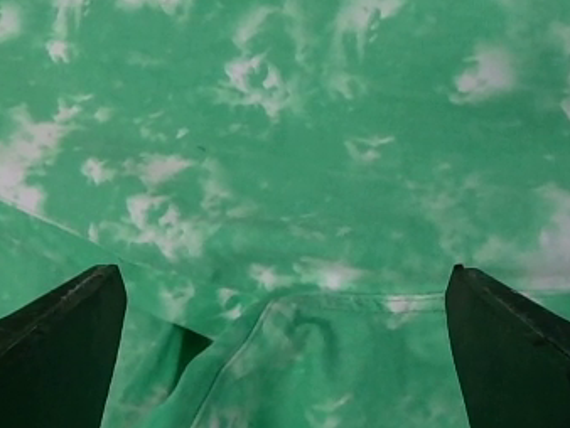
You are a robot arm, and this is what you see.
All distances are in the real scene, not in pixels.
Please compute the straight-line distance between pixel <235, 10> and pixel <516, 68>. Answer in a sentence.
The straight-line distance between pixel <235, 10> and pixel <516, 68> is 139 millimeters.
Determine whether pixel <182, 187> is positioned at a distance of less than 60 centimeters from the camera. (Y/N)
Y
